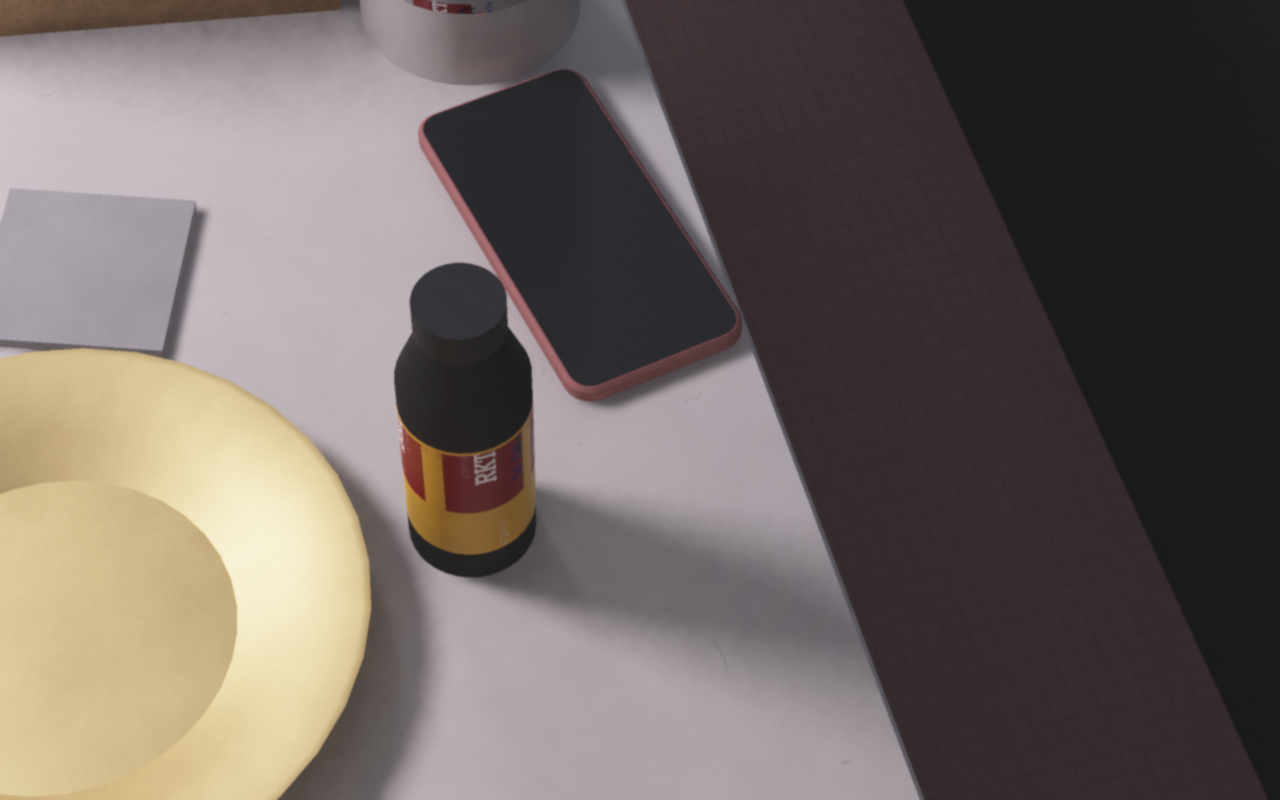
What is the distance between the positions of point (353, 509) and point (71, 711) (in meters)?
0.11

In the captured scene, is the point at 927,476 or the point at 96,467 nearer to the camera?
the point at 96,467

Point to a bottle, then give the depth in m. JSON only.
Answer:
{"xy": [466, 425], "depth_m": 0.838}

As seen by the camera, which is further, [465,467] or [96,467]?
[96,467]

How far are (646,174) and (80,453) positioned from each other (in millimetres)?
236

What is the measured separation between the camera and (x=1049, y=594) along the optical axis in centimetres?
162.5

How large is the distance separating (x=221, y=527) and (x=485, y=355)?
144mm

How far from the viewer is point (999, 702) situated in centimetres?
158.1

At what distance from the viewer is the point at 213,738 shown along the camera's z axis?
0.86 metres

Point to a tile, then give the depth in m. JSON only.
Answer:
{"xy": [91, 270], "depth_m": 0.979}

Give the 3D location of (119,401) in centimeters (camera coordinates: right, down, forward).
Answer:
(-18.2, 0.1, 93.3)

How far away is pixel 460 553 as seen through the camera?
35.34 inches

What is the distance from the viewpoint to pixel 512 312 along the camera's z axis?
97.6 centimetres

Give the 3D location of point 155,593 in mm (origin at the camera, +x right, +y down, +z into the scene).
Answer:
(-164, 65, 900)

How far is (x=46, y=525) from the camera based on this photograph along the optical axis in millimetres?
915

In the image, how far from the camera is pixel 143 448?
92.8cm

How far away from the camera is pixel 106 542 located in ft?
2.99

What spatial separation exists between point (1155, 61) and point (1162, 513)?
0.29 metres

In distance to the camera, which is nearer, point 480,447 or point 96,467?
point 480,447
